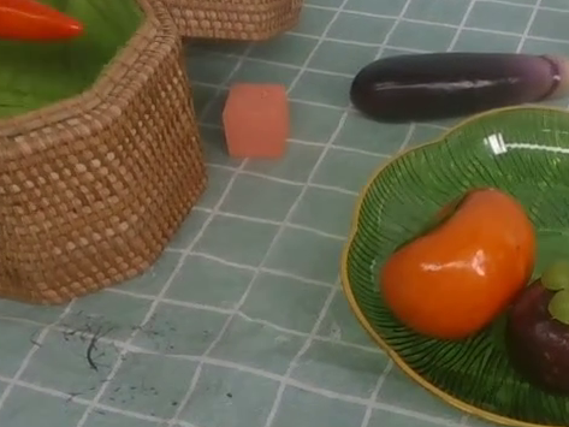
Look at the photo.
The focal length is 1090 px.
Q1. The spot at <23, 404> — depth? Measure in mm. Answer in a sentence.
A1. The estimated depth of the spot at <23, 404> from the camera is 586 mm.

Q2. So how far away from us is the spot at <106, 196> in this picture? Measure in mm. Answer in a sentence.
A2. The spot at <106, 196> sits 590 mm from the camera.

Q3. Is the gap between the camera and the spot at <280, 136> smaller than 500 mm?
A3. no

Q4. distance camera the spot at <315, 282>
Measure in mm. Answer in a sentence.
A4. The spot at <315, 282> appears at a camera distance of 631 mm.

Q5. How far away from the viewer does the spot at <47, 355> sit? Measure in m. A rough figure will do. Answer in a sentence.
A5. From the lens, the spot at <47, 355> is about 0.61 m away.

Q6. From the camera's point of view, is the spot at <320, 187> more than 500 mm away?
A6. yes

